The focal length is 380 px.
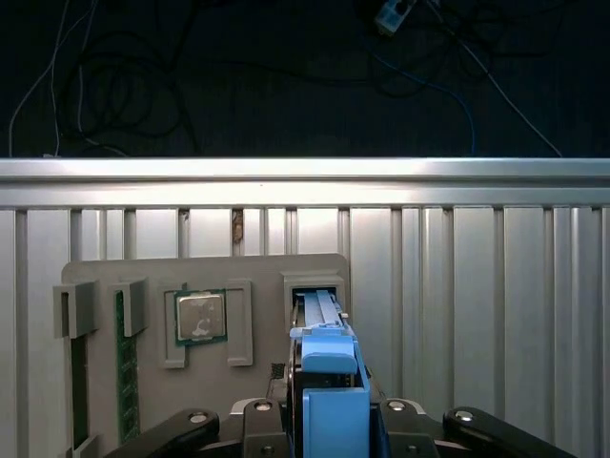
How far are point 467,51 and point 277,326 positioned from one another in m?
1.141

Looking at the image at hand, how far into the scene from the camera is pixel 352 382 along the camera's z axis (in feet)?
0.403

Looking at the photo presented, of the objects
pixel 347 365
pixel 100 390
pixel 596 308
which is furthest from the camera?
pixel 596 308

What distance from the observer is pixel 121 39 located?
1.077 meters

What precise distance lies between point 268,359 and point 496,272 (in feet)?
0.606

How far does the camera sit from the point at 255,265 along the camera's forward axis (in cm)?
27.3

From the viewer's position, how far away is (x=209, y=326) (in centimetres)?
26.4

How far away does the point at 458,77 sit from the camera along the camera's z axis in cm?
110.3

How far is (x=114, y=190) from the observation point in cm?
27.8

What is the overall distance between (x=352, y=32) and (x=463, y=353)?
3.442 feet

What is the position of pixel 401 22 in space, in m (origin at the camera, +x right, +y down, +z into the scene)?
(0.282, -0.617, 1.090)

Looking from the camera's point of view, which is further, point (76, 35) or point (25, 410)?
point (76, 35)

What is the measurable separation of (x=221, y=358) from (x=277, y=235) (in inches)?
3.85

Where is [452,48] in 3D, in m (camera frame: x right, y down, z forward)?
(0.433, -0.547, 1.100)

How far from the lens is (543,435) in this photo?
0.289m

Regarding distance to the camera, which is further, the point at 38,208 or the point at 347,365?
the point at 38,208

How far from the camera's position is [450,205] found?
28.8 cm

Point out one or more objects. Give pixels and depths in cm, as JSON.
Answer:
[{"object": "disk", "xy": [329, 367], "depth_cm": 12.0}, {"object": "grey parts tray", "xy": [257, 271], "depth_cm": 27.2}, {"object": "processor", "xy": [199, 318], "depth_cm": 26.3}]
